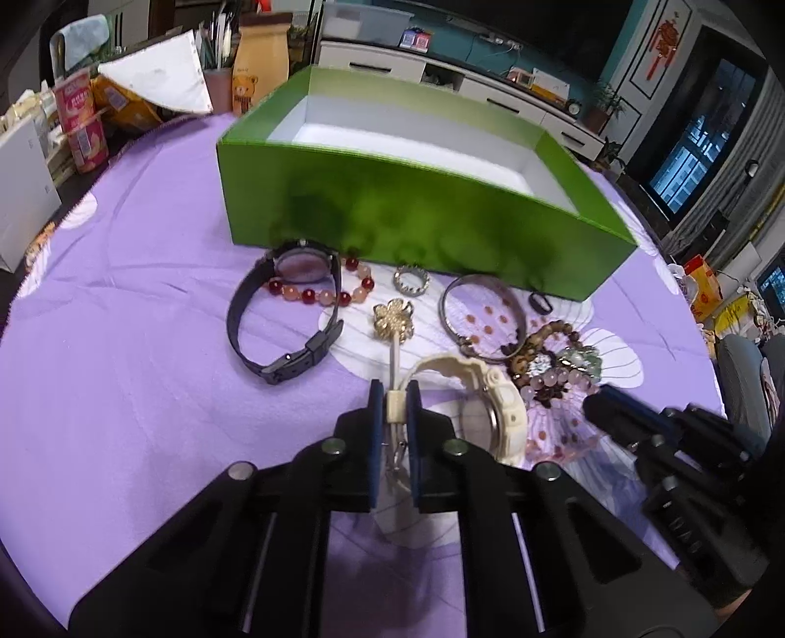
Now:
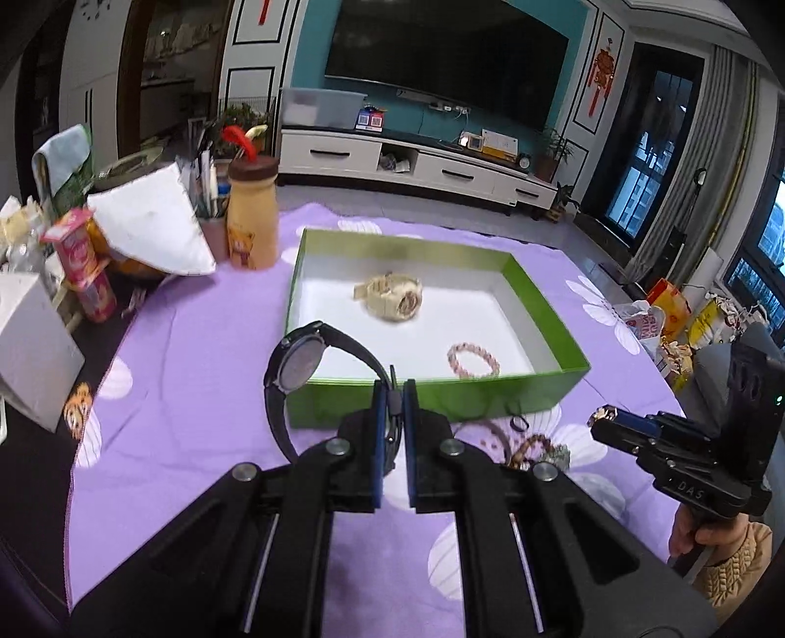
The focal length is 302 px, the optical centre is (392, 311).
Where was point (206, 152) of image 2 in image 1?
[223, 17]
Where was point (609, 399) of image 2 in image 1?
[647, 323]
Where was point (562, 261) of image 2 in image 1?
[603, 183]
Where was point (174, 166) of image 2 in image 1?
[190, 33]
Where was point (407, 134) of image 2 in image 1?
[454, 59]
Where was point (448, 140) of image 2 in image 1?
[497, 72]
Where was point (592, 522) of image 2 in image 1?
on the gripper
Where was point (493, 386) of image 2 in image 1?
[510, 209]
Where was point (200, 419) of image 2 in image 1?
[142, 234]
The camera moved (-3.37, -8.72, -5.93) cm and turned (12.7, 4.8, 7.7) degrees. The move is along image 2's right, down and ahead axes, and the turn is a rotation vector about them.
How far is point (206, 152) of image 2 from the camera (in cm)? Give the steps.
Same point in image 1: (223, 17)
Lens distortion: too large to triangulate
Depth by eye ≈ 30.6 cm
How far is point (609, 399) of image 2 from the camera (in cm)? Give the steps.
Same point in image 1: (647, 323)
Lens distortion: too large to triangulate
Depth by eye ≈ 31.8 cm
